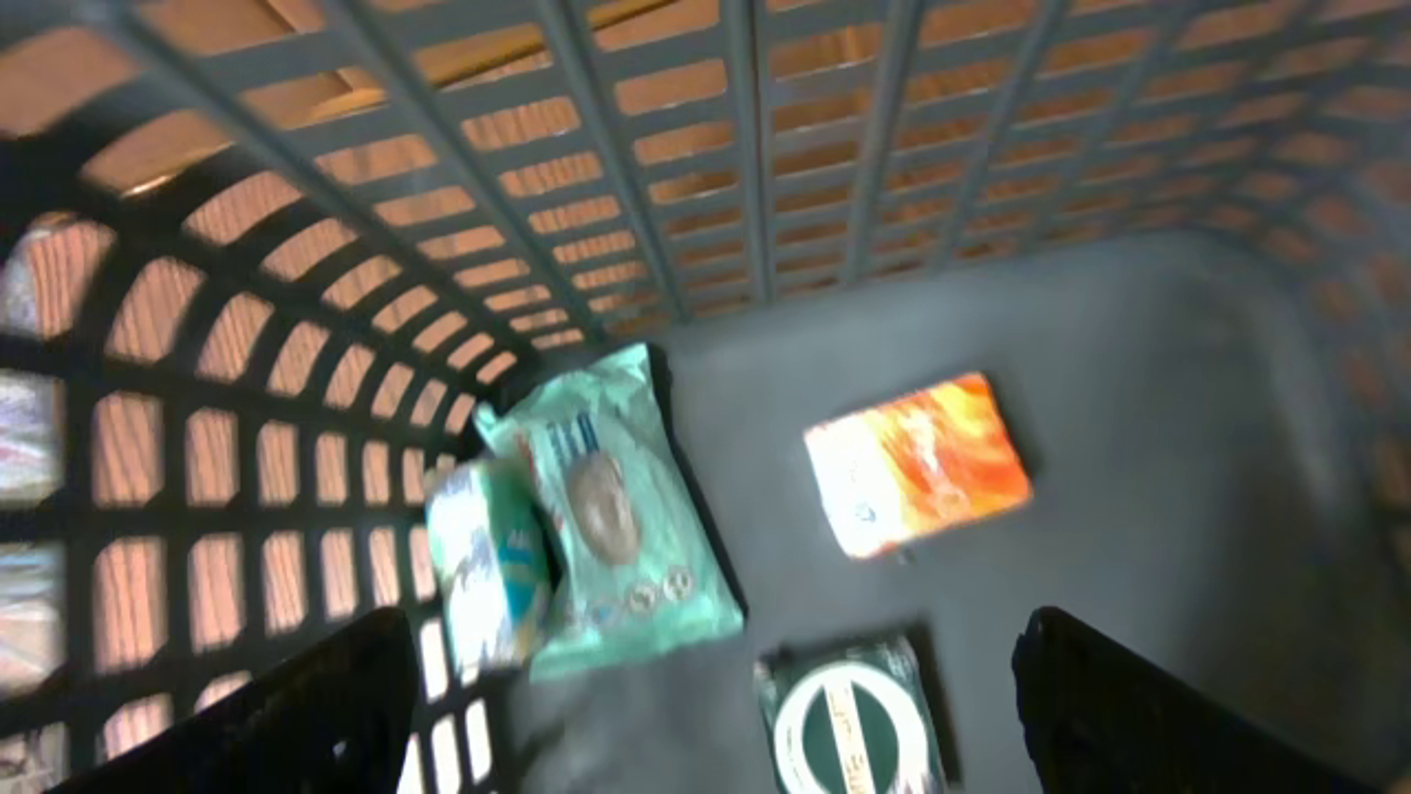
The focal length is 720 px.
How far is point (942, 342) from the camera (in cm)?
30.8
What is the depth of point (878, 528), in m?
0.286
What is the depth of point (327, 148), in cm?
16.3
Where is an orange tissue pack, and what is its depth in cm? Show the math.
Pixel: (918, 470)
Edges: (822, 497), (1006, 435)
Size in pixels = sqrt((1006 - 822)**2 + (497 - 435)**2) = 194 px
Actual size ~ 7.7 cm
Depth = focal length * actual size / size in pixels = 720 * 7.7 / 194 = 28.6 cm
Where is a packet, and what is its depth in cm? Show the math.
Pixel: (644, 603)
Edges: (544, 385), (641, 657)
Size in pixels = sqrt((641 - 544)**2 + (657 - 385)**2) = 289 px
Actual size ~ 11.6 cm
Depth = focal length * actual size / size in pixels = 720 * 11.6 / 289 = 28.9 cm
